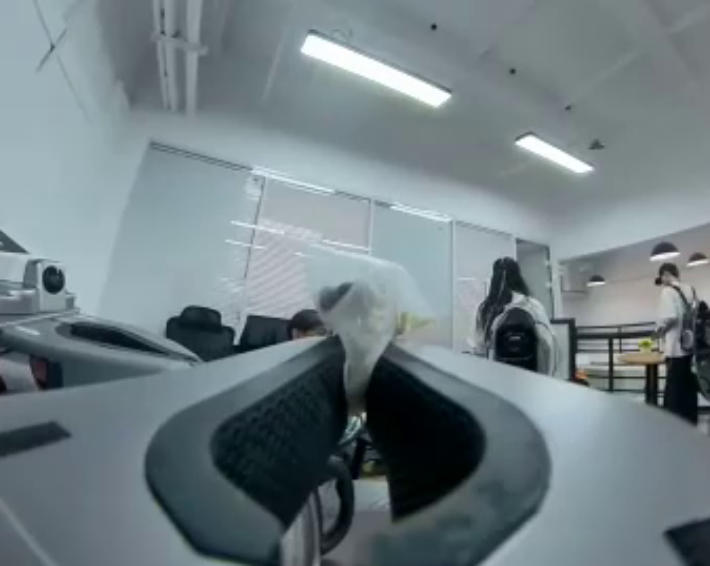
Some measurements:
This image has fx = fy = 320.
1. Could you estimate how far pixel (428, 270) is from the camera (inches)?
Maybe 135.7 in.
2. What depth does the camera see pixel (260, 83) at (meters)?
2.754 m, roughly.
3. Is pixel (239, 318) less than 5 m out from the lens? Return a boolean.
true
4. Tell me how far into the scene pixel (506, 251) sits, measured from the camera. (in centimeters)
399.3 cm or so.
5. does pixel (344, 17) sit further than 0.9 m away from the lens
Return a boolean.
true
